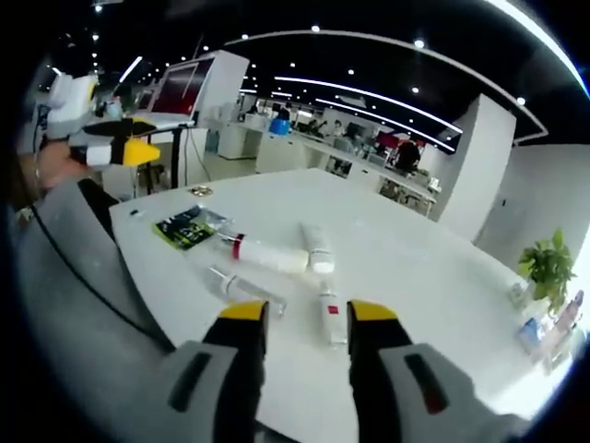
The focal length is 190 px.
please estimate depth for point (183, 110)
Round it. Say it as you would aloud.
nineteen inches
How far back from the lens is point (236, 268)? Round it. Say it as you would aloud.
twelve inches
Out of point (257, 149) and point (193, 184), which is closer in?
point (193, 184)
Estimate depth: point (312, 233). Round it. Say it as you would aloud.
seventeen inches
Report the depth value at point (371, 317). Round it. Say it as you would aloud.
four inches
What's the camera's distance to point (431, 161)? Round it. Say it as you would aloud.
one hundred seventy-eight inches
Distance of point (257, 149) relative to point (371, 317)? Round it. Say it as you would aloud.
one hundred seventy inches
